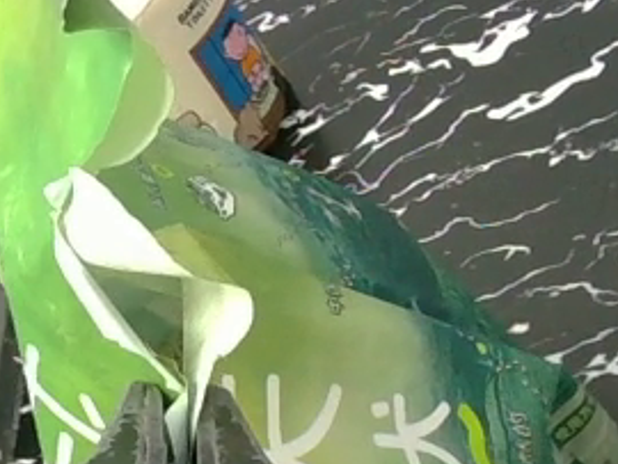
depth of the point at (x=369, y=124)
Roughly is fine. About 47cm.
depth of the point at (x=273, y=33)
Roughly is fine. About 58cm.
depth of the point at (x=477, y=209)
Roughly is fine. About 40cm.
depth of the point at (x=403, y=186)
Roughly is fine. About 43cm.
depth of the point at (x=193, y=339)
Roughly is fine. About 13cm.
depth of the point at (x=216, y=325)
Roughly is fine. About 13cm.
